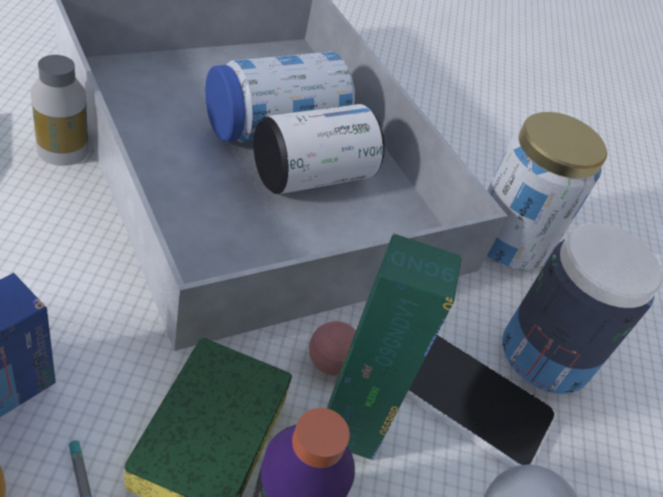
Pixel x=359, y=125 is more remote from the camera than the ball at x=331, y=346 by 14 cm.
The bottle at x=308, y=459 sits 40 cm from the camera.
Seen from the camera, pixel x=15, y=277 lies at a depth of 48 cm.
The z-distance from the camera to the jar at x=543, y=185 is 64 cm.
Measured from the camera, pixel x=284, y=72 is 72 cm away.
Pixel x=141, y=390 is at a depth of 55 cm.
